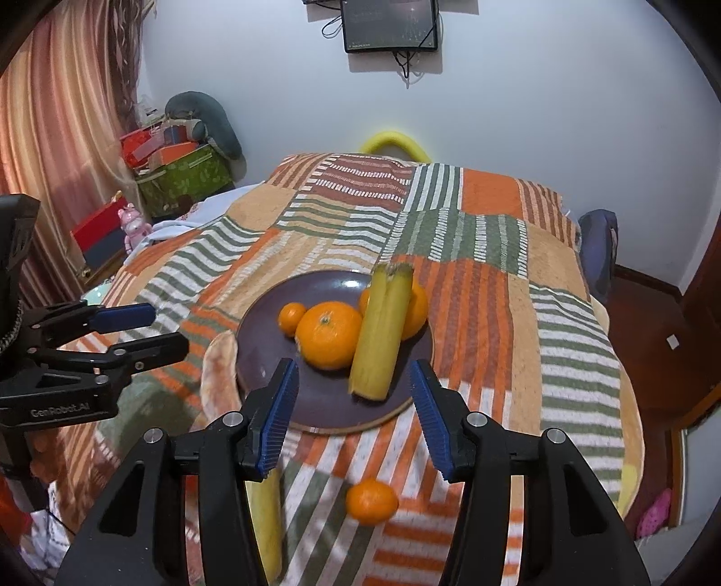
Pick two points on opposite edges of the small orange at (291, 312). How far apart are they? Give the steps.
True span ≈ 3.2 cm
Opposite edges: (282, 331), (297, 302)
Apparent span = √((297 − 282)² + (331 − 302)²) = 33 px
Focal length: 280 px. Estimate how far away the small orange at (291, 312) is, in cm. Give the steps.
Distance = focal length × true span ÷ apparent span = 280 × 3.2 ÷ 33 = 27.2 cm
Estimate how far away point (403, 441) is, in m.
0.20
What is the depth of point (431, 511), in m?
0.16
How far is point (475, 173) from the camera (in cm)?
48.8
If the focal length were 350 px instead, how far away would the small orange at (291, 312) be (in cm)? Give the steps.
Distance = focal length × true span ÷ apparent span = 350 × 3.2 ÷ 33 = 33.9 cm
